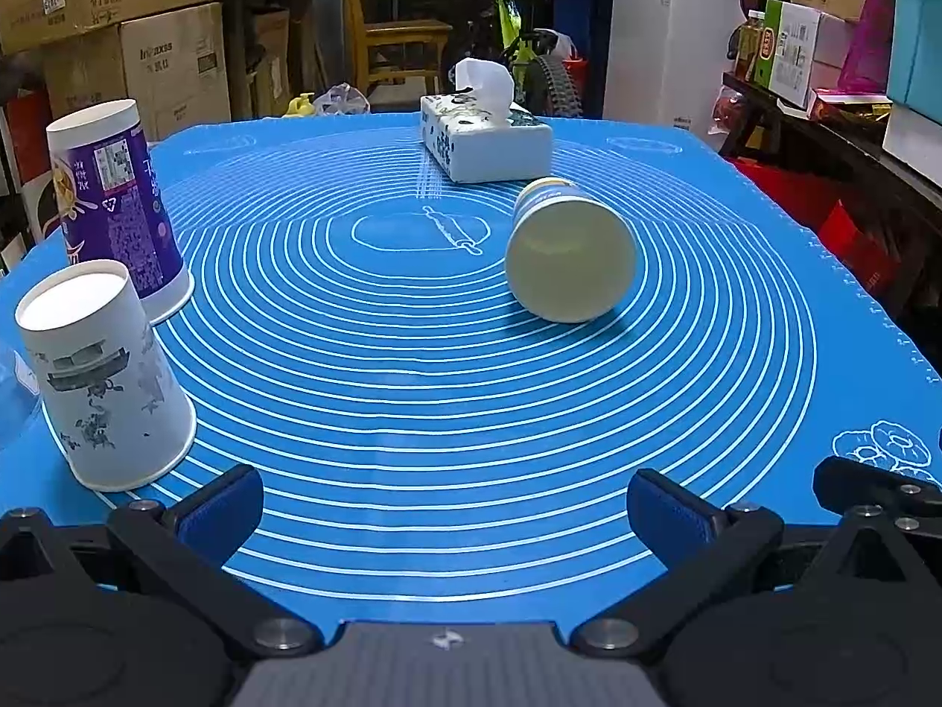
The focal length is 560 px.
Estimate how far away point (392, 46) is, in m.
1.96
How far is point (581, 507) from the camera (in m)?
0.20
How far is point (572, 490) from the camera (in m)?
0.21
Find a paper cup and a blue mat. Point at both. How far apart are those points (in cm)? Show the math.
Paper cup: pixel (567, 251), depth ≈ 27.3 cm
Blue mat: pixel (418, 388), depth ≈ 25.3 cm
Difference across the image ≈ 9.9 cm
Depth difference = 27.3 - 25.3 = 2.0 cm
Distance = sqrt(difference across the image^2 + depth difference^2) = sqrt(9.9^2 + 2.0^2) = 10.1 cm
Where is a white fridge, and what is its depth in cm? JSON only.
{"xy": [670, 30], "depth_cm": 125.3}
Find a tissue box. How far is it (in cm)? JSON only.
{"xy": [483, 138], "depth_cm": 43.3}
